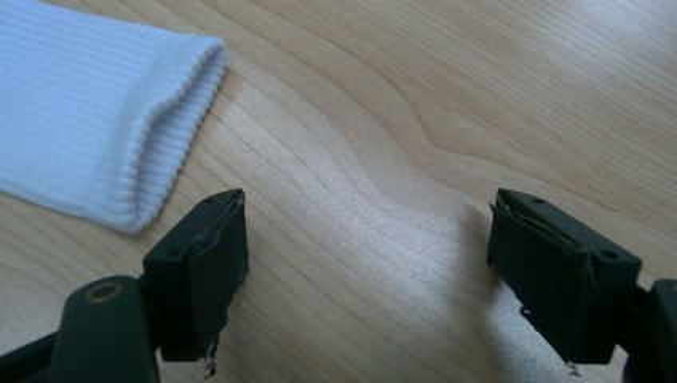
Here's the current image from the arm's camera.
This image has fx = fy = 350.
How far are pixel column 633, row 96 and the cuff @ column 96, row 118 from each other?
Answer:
The direct distance between pixel column 633, row 96 and the cuff @ column 96, row 118 works out to 18.7 centimetres.
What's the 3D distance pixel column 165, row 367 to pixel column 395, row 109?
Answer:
The 3D distance between pixel column 165, row 367 and pixel column 395, row 109 comes to 10.2 centimetres.
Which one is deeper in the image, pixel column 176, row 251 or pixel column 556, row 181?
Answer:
Between pixel column 556, row 181 and pixel column 176, row 251, the one lying at greater depth is pixel column 556, row 181.
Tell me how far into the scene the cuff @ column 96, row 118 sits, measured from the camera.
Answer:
The distance from the camera to the cuff @ column 96, row 118 is 11.6 centimetres.
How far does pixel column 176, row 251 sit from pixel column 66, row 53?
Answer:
distance from pixel column 66, row 53 to pixel column 176, row 251 is roughly 11.2 centimetres
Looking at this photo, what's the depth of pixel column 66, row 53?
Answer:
The picture puts pixel column 66, row 53 at a depth of 12.7 centimetres.
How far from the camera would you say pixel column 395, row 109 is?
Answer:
The camera sees pixel column 395, row 109 at a depth of 12.2 centimetres.
